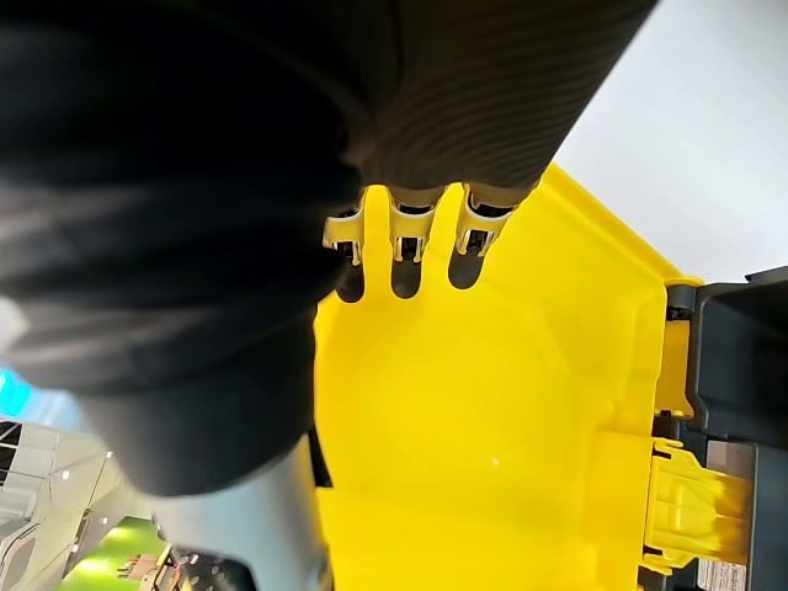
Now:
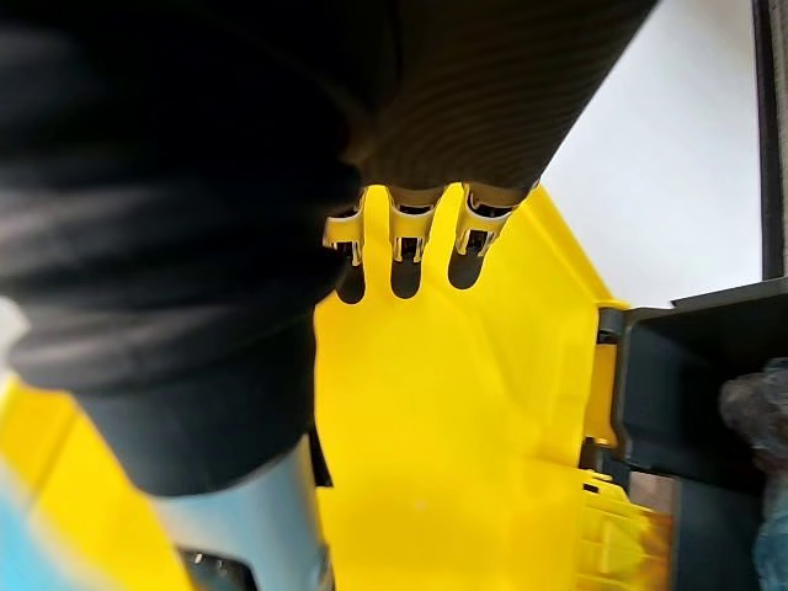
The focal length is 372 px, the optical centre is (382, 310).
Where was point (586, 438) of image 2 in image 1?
[662, 411]
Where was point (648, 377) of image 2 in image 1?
[724, 353]
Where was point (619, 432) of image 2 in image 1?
[696, 404]
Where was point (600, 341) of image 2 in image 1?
[671, 318]
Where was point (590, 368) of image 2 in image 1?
[661, 344]
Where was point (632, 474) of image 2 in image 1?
[709, 443]
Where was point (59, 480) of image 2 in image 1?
hidden
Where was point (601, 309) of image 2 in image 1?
[670, 287]
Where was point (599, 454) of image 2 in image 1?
[676, 426]
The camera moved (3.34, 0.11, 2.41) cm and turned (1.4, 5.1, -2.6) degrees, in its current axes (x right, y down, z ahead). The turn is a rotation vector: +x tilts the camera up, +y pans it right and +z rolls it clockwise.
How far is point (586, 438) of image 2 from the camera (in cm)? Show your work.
In image 1: (662, 411)
Lens distortion: small
Without the rotation = (662, 411) rotated by (-1.4, -5.1, 2.6) degrees = (610, 426)
Shift in x = 610 - 586 = 24 px
Pixels from centre = 610 - 382 = 228 px
Depth = (focal length × move right - pixels from centre × move ahead) / shift = (372 × 3.34 - 228 × 2.41) / 24 = (1242.48 - 549.48) / 24 = 693 / 24 = 28.9 cm
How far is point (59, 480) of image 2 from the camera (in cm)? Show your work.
In image 1: hidden, so can't triangulate
Estimated depth ≈ 18.7 cm
